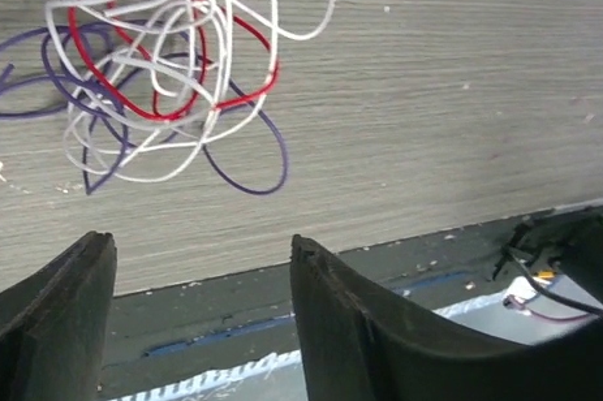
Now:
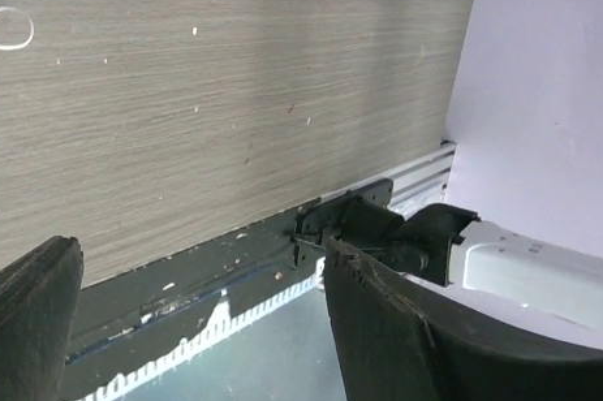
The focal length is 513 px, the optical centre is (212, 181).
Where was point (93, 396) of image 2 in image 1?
[241, 367]
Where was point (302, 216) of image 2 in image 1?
[526, 228]
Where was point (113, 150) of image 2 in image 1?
[354, 123]
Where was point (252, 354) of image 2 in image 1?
hidden
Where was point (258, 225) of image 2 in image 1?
[472, 229]
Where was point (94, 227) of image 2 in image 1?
[301, 205]
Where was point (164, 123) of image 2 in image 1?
[423, 98]
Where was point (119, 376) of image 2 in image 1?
[271, 354]
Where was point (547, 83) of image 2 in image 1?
out of view
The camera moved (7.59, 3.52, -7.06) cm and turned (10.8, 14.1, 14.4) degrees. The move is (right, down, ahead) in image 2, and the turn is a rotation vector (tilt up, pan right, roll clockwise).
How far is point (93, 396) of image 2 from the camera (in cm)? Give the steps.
Same point in image 1: (241, 367)
Lens distortion: small
Without the rotation = (241, 367) rotated by (-10.8, -14.1, -14.4) degrees = (175, 488)
Shift in y = 488 - 396 = 92 px
Pixels from centre = 488 - 181 = 307 px
Depth = (focal length * move down - pixels from centre * move ahead) / shift = (513 * 3.52 - 307 * (-7.06)) / 92 = (1805.76 - (-2167.42)) / 92 = 3973.18 / 92 = 43.2 cm
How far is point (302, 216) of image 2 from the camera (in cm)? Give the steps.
Same point in image 1: (526, 228)
Lens distortion: small
Without the rotation = (526, 228) rotated by (-10.8, -14.1, -14.4) degrees = (391, 258)
Shift in x = 391 - 302 = 89 px
Pixels from centre = 391 - 212 = 179 px
Depth = (focal length * move right - pixels from centre * move ahead) / shift = (513 * 7.59 - 179 * (-7.06)) / 89 = (3893.67 - (-1263.74)) / 89 = 5157.41 / 89 = 57.9 cm
